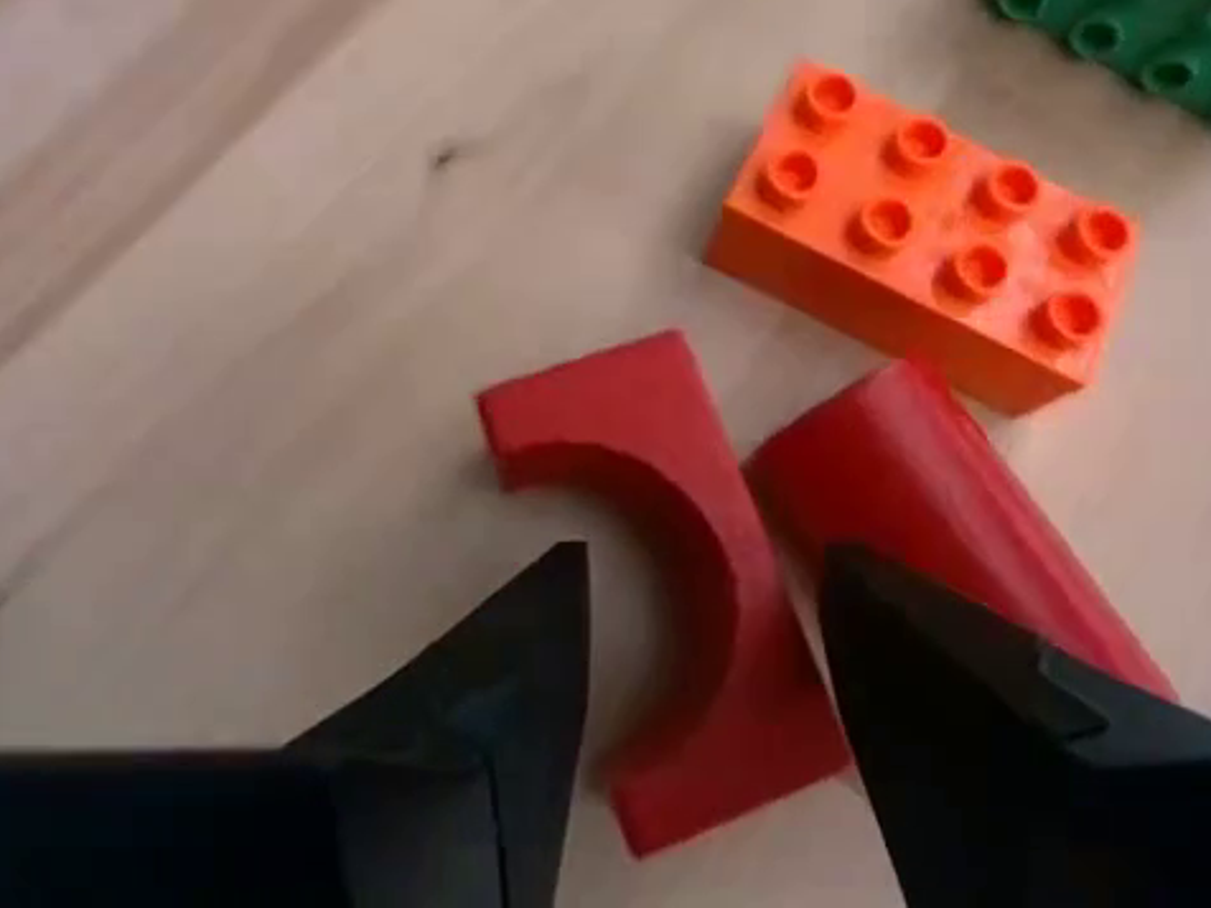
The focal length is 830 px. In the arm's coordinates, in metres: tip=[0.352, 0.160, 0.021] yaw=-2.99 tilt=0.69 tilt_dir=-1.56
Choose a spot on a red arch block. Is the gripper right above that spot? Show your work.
Red arch block: at (764, 660)
Where the gripper would land: (696, 591)
Gap right in the image ~ 0.008 m
Gap up in the image ~ -0.009 m
Image right, in the arm's axes = (cos(yaw), sin(yaw)) = (cos(-2.99), sin(-2.99)) = (-0.989, -0.151)
Image up, in the arm's axes = (-sin(yaw), cos(yaw)) = (0.151, -0.989)
Move = gap right * image right + gap up * image up = 0.008 * (-0.989, -0.151) + (-0.009) * (0.151, -0.989) = (-0.009, 0.008) m
New position = tip + move = (0.352, 0.160) + (-0.009, 0.008) = (0.343, 0.168) m
Length of the move = sqrt((-0.009)**2 + 0.008**2) = 0.012 m
Lined up (within 0.02 m)? 0.012 < 0.02, so yes
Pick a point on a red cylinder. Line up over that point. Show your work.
Red cylinder: at (955, 512)
Where the gripper would land: (696, 591)
Gap right in the image ~ 0.035 m
Gap up in the image ~ 0.010 m
Image right, in the arm's axes = (cos(yaw), sin(yaw)) = (cos(-2.99), sin(-2.99)) = (-0.989, -0.151)
Image up, in the arm's axes = (-sin(yaw), cos(yaw)) = (0.151, -0.989)
Move = gap right * image right + gap up * image up = 0.035 * (-0.989, -0.151) + 0.010 * (0.151, -0.989) = (-0.033, -0.015) m
New position = tip + move = (0.352, 0.160) + (-0.033, -0.015) = (0.319, 0.145) m
Length of the move = sqrt((-0.033)**2 + (-0.015)**2) = 0.036 m
Lined up already (within 0.02 m)? 0.036 >= 0.02, so no
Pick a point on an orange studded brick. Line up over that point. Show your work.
Orange studded brick: at (924, 235)
Where the gripper would land: (696, 591)
Gap right in the image ~ 0.038 m
Gap up in the image ~ 0.056 m
Image right, in the arm's axes = (cos(yaw), sin(yaw)) = (cos(-2.99), sin(-2.99)) = (-0.989, -0.151)
Image up, in the arm's axes = (-sin(yaw), cos(yaw)) = (0.151, -0.989)
Move = gap right * image right + gap up * image up = 0.038 * (-0.989, -0.151) + 0.056 * (0.151, -0.989) = (-0.029, -0.061) m
New position = tip + move = (0.352, 0.160) + (-0.029, -0.061) = (0.323, 0.099) m
Length of the move = sqrt((-0.029)**2 + (-0.061)**2) = 0.068 m
Lined up already (within 0.02 m)? 0.068 >= 0.02, so no
